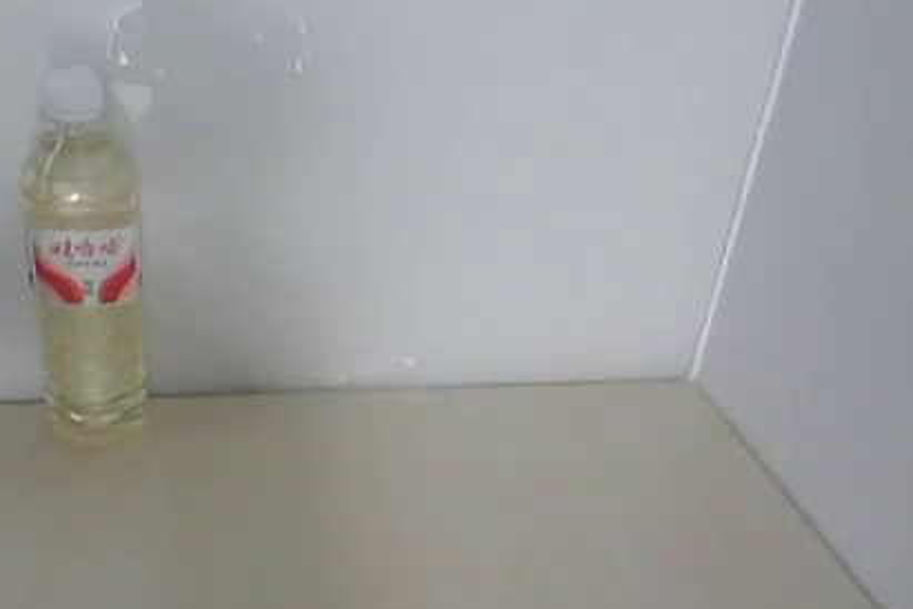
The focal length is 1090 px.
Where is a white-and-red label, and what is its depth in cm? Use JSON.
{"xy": [83, 267], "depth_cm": 59.6}
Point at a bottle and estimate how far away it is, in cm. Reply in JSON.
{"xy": [76, 178], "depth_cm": 57.8}
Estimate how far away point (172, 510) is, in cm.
62.8
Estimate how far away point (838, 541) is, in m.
0.63
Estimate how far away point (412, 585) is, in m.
0.59
